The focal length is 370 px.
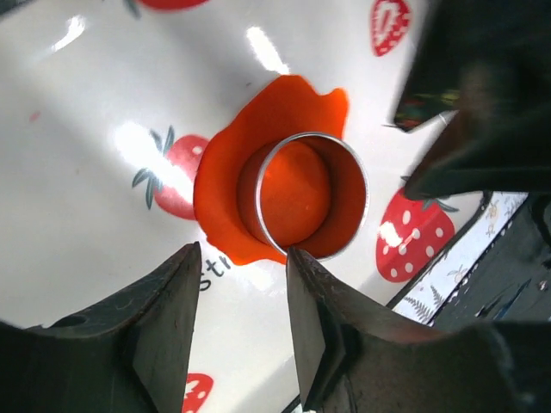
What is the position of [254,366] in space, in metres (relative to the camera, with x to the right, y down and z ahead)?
(-0.014, 0.102, 0.235)

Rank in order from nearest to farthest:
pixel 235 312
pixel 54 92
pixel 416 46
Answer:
pixel 416 46 < pixel 54 92 < pixel 235 312

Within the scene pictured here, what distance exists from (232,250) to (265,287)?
34mm

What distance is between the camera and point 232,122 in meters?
0.21

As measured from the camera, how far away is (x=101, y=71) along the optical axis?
0.18 metres

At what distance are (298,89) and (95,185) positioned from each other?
0.13 metres

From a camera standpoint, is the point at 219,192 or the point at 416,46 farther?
the point at 219,192

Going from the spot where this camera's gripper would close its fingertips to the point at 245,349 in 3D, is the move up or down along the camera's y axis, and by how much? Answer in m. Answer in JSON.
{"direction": "down", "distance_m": 0.070}

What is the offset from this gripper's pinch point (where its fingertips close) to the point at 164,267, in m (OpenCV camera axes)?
(-0.022, -0.001, -0.035)

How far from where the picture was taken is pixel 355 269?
26.2 cm

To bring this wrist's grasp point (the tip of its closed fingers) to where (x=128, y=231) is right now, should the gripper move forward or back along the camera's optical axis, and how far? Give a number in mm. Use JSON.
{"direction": "forward", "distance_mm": 43}

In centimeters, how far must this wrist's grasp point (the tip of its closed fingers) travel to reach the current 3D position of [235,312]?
8.9

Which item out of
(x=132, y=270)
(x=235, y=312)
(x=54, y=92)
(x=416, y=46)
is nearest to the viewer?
(x=416, y=46)

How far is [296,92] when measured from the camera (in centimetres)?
22.5

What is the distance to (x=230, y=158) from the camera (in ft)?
0.69

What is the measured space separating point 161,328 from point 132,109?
138mm

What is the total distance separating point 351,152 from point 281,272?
86mm

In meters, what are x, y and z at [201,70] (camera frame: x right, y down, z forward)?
(-0.041, -0.073, 0.198)

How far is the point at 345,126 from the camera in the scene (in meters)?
0.24

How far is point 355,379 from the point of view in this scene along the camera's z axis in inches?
2.22

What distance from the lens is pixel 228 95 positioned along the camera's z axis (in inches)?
8.14

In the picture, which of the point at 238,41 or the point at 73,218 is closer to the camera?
the point at 73,218

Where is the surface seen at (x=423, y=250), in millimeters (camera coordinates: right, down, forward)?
(112, 34, 289)

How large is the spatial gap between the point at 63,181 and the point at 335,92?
0.17 m

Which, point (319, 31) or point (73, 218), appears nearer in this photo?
point (73, 218)

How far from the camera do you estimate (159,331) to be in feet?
0.26

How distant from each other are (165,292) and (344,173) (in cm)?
15.6
